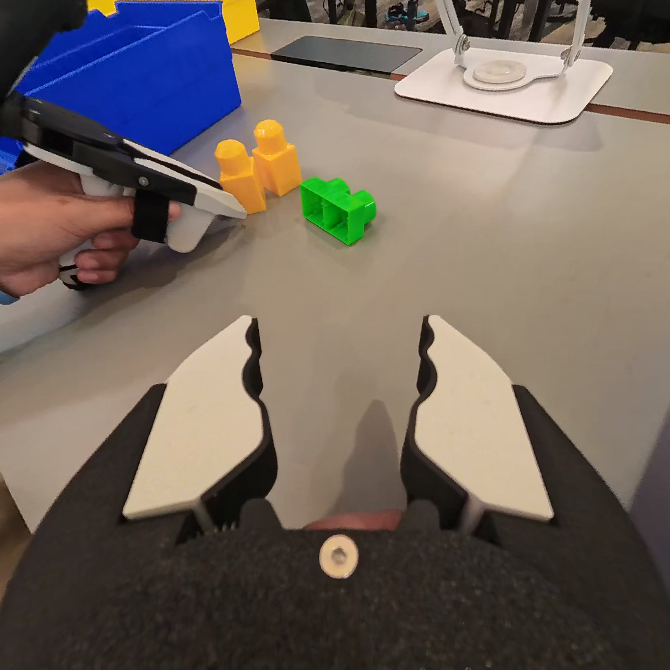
Relative to the camera, the surface at (x=385, y=26) sits at a depth of 2593 mm.
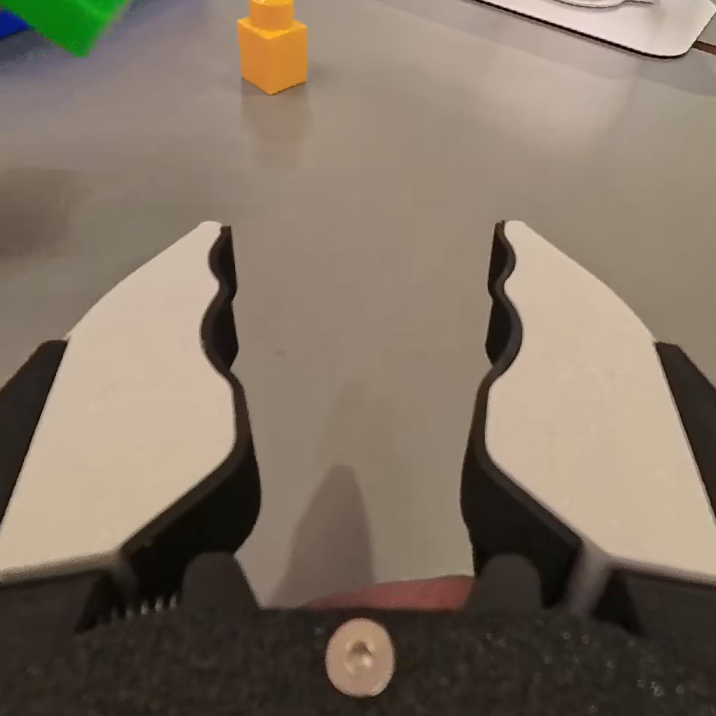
Relative to the camera, the surface at (x=43, y=134) sits at a depth of 301 mm.
